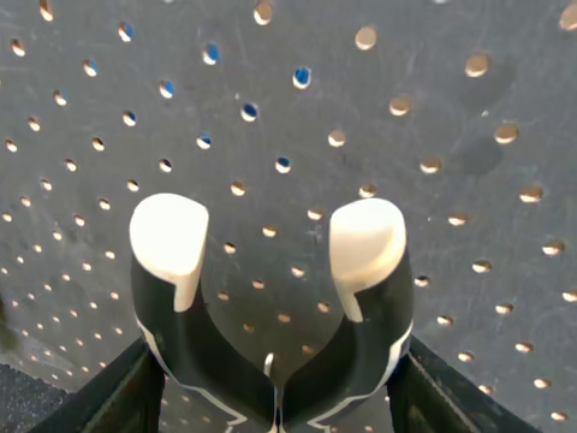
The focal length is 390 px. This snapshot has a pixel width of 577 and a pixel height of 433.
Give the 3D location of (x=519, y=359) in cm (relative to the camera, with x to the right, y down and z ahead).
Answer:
(7.7, 4.8, 13.4)

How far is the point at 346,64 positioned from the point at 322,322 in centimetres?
9.4

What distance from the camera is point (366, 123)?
0.344 feet

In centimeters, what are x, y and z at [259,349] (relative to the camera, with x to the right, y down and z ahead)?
(-1.3, 5.8, 16.9)

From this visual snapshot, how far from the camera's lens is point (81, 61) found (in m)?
0.115

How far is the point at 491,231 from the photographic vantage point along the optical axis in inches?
4.42

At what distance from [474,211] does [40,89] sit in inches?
5.54

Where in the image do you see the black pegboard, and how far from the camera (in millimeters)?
(467, 143), 101 millimeters

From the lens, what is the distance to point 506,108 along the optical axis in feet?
0.312

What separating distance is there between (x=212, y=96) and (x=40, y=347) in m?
0.207

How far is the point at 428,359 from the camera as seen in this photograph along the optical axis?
87mm

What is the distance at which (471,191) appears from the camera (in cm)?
10.8

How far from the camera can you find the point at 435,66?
94 mm

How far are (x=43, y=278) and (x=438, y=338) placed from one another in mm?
180

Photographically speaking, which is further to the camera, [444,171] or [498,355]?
[498,355]

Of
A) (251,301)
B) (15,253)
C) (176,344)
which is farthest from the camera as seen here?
(15,253)

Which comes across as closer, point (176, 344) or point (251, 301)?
point (176, 344)

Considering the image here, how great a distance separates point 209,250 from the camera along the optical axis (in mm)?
145
